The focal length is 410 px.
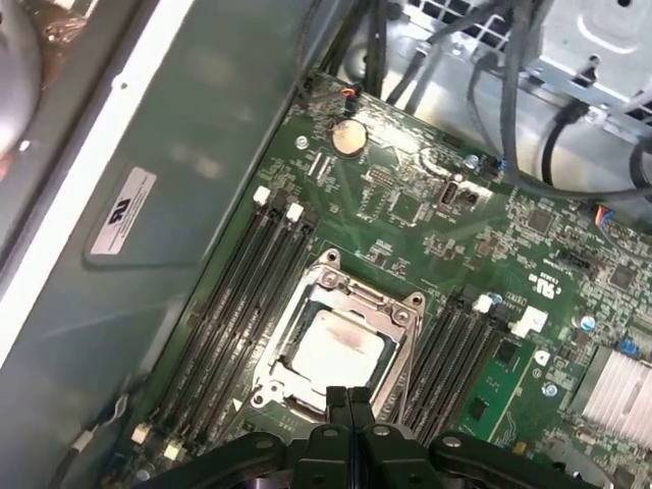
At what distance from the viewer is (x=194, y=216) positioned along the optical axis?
188 millimetres

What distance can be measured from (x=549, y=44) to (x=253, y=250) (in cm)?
17.2

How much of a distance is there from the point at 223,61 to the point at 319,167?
0.339ft

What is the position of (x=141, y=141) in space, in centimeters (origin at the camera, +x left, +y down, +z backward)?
(5.4, -3.2, -11.9)

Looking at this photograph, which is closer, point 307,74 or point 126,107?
point 126,107

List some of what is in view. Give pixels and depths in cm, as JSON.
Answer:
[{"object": "finned heatsink", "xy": [613, 382], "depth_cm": 22.5}, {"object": "cpu cover", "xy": [359, 295], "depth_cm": 23.1}]

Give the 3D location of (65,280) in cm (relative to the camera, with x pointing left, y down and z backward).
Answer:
(7.5, 0.9, -11.6)

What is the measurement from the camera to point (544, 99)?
25.2cm

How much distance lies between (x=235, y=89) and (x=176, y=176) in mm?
44

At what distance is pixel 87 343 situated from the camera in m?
0.150

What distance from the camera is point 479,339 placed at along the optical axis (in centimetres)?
23.1

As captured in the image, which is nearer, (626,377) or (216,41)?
(216,41)

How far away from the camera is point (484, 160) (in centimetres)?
23.7

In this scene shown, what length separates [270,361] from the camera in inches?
9.22

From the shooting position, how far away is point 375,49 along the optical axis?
24.7 centimetres

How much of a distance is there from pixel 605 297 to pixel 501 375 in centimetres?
7.8

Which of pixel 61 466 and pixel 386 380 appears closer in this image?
pixel 61 466

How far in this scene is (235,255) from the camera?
234 millimetres
